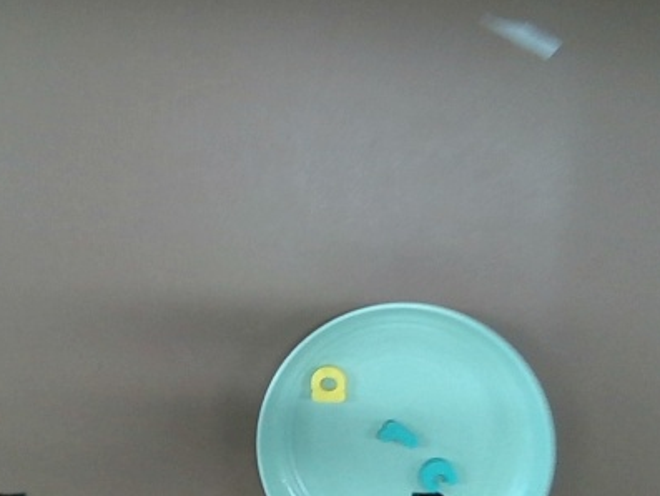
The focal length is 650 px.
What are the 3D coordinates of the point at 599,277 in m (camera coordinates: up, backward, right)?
(-0.020, -0.463, 0.184)

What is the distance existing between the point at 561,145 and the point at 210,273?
262mm

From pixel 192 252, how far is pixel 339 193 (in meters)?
0.116

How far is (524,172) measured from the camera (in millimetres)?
463

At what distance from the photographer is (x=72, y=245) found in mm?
468

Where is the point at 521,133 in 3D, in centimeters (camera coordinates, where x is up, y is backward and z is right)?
(7.9, -46.3, 13.1)

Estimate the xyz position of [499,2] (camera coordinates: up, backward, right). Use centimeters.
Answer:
(17.0, -46.3, 11.6)

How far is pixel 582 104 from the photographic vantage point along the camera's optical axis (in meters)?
0.462

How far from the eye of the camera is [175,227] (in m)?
0.467

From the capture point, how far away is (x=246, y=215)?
46.6 centimetres

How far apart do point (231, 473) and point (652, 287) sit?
324 millimetres

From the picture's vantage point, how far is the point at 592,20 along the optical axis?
462 mm

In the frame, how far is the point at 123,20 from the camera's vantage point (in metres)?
0.466

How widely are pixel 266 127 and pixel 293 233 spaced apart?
7.9cm

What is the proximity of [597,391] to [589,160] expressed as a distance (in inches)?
6.29

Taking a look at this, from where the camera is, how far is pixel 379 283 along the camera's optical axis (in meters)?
0.465

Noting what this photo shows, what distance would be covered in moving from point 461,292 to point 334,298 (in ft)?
0.291

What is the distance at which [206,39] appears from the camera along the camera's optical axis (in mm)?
465
